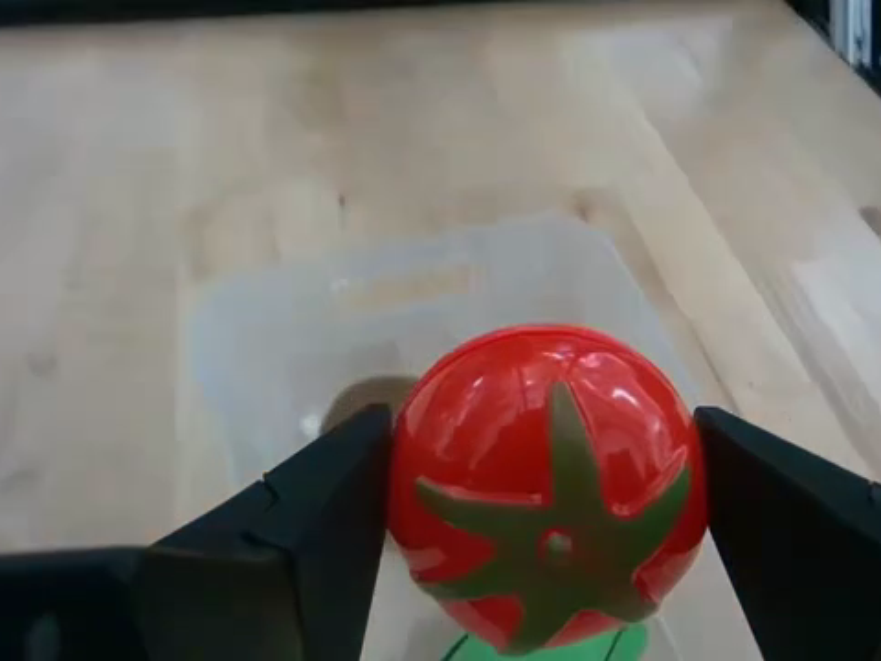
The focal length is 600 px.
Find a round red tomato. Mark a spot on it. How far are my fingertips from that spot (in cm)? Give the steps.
Where the fingertips would meet: pixel (557, 440), depth ≈ 11.0 cm
Round red tomato: pixel (547, 513), depth ≈ 8.4 cm
Forward = object depth − fingertip depth = 8.4 − 11.0 = -2.6 cm
Right of the fingertips ≈ -0.4 cm
Down from the fingertips ≈ 0.6 cm
Distance = √(forward² + right² + down²) = √((-2.6)² + (-0.4)² + 0.6²) = 2.7 cm
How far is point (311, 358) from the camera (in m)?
0.265
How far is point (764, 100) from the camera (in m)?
0.410
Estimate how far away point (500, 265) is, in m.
0.305
